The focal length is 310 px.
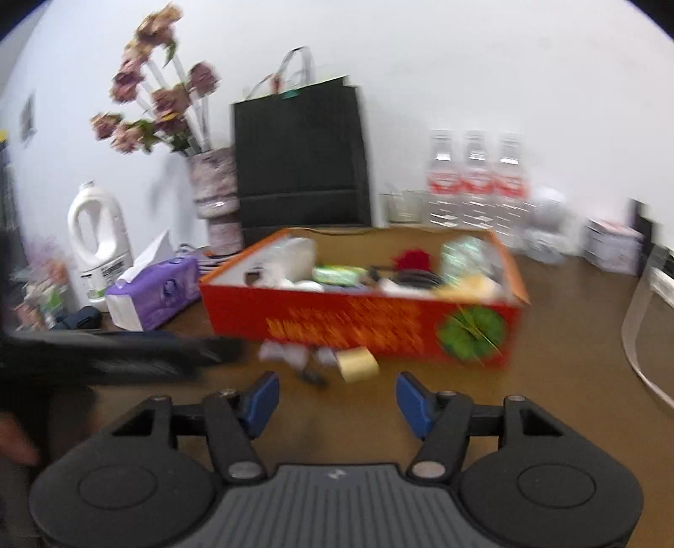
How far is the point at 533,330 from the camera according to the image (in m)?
0.30

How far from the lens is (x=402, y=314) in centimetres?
26.3

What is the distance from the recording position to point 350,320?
28.3 centimetres

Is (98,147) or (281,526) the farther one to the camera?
(98,147)

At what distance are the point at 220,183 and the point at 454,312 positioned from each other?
555 mm

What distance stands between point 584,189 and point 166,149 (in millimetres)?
1048

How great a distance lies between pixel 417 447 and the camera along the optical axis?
0.20 meters

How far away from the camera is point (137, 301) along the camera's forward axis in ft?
1.16

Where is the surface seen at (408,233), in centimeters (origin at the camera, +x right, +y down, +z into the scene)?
(10.4, -10.5, 45.2)

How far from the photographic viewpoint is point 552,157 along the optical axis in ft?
1.46

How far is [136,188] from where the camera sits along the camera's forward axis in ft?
2.74

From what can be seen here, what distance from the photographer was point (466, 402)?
0.284 ft

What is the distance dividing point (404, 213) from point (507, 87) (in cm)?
33.6

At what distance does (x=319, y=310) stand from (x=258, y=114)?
0.44 meters

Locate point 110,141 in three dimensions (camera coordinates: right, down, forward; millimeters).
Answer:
(-817, -581, 786)

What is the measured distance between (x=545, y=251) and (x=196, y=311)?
0.60 m

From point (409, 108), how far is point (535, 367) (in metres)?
0.51

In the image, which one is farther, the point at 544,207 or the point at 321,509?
the point at 544,207

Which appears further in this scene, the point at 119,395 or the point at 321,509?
the point at 119,395

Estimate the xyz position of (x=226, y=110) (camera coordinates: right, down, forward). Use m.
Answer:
(-0.269, -0.466, 0.617)

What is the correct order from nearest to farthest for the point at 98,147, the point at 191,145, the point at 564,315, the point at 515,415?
the point at 515,415, the point at 564,315, the point at 191,145, the point at 98,147

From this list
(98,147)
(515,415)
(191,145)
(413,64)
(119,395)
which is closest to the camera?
(515,415)

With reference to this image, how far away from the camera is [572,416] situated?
191mm
